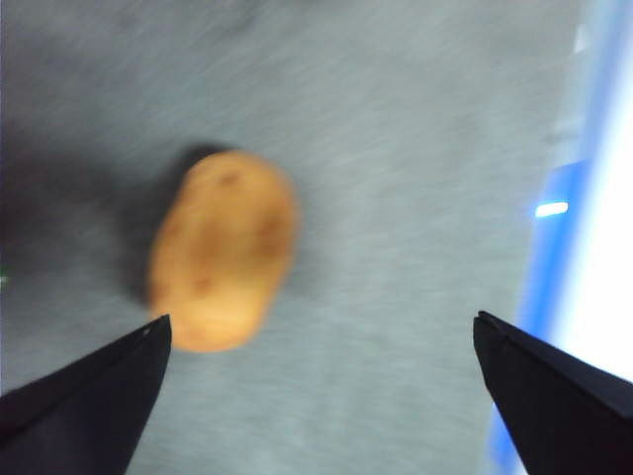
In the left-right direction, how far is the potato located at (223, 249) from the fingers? Left by 4.2cm
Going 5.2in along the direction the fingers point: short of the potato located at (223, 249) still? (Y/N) N
